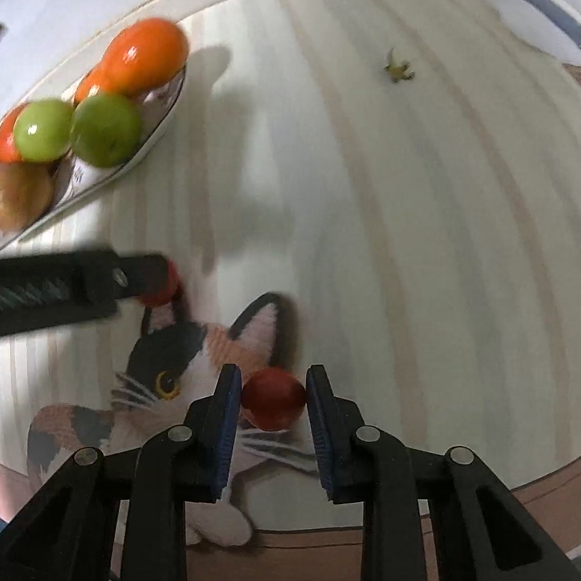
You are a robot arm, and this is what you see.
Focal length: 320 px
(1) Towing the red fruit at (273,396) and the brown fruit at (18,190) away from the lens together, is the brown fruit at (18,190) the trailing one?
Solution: no
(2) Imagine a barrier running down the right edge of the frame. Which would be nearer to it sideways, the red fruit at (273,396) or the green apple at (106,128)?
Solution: the red fruit
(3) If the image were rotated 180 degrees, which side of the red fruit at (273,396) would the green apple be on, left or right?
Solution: right
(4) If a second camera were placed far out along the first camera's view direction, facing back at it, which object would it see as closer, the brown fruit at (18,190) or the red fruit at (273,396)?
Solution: the brown fruit
